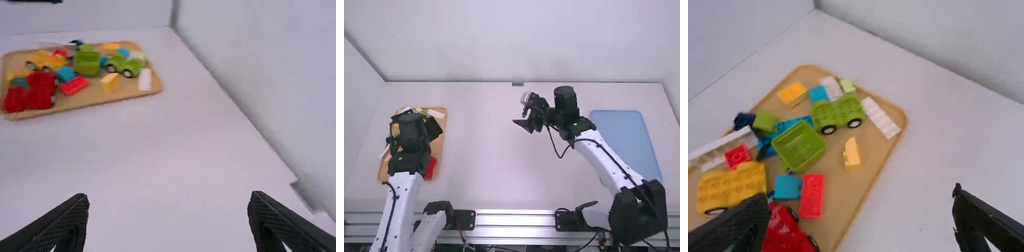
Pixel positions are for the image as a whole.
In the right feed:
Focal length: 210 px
For my lab report, what is the width of the blue block at (x=788, y=186)? [inches] Answer: 1.5
Estimate the real-world distance between the small red block at (x=736, y=156) and the yellow wheeled block at (x=732, y=185). [inches] Answer: 1.9
What's the distance between the green open-topped box at (x=799, y=146) and the tan tray at (x=837, y=195)? [inches] Answer: 3.9
Is the white block at (x=879, y=116) nearer the camera than the blue block at (x=788, y=186), or is it the reverse? Answer: blue block
